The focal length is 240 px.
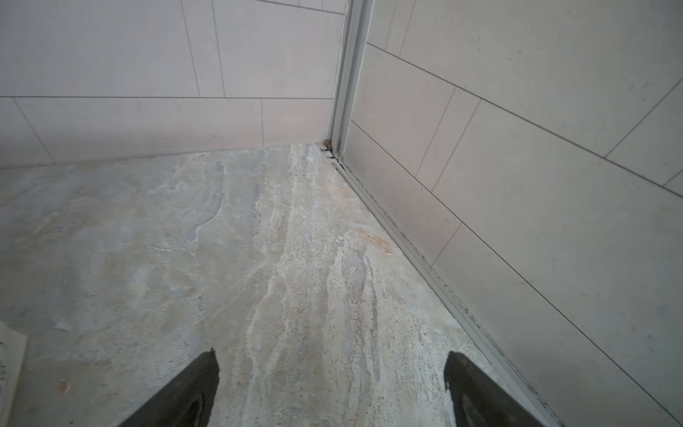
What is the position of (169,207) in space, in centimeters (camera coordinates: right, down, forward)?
(-20.8, -2.8, 31.2)

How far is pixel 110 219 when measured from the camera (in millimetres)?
286

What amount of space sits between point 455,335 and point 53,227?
1.483 ft

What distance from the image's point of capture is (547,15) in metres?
0.198

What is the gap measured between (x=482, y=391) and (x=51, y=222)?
414 millimetres

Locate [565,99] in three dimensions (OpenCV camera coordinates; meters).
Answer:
(0.194, -0.101, 0.197)

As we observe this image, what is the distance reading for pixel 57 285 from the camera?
225 mm

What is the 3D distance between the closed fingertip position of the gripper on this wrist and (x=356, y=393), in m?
0.137

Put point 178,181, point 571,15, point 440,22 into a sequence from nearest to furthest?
1. point 571,15
2. point 440,22
3. point 178,181

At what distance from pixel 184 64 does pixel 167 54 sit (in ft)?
0.071

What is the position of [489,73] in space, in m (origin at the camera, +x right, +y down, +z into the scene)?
(0.164, -0.149, 0.244)

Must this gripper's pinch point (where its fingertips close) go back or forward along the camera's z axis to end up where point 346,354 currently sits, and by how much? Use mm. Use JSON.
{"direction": "forward", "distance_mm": 128}

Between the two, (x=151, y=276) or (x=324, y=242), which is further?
(x=324, y=242)

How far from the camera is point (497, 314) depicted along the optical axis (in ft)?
0.947

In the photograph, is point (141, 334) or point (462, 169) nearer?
point (141, 334)

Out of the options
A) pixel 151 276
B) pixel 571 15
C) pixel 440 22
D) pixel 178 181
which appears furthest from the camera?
pixel 178 181

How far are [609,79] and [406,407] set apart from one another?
280 millimetres

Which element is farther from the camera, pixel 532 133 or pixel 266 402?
pixel 532 133

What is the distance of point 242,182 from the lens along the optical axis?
0.370 m

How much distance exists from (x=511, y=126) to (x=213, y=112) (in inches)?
16.74

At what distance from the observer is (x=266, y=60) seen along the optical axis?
1.286 feet

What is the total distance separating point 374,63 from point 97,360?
483mm

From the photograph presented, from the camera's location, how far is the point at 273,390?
0.640 ft

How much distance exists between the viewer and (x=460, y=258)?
320 millimetres

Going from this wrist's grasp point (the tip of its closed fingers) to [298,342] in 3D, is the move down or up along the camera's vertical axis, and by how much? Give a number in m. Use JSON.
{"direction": "down", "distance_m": 0.047}

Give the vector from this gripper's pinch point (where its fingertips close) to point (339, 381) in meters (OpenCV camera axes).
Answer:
(0.010, 0.071, 0.113)

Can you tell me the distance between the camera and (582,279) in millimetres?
209
